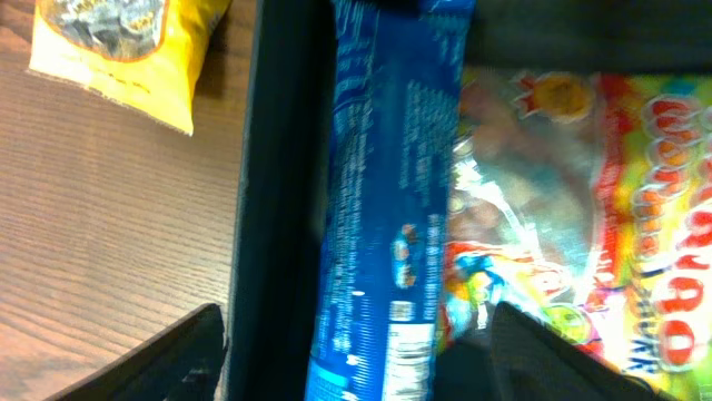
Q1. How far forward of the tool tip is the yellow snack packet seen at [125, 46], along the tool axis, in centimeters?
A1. 10.8 cm.

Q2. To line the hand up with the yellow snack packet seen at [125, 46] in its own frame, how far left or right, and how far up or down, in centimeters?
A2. 10.7 cm left; 6.7 cm up.

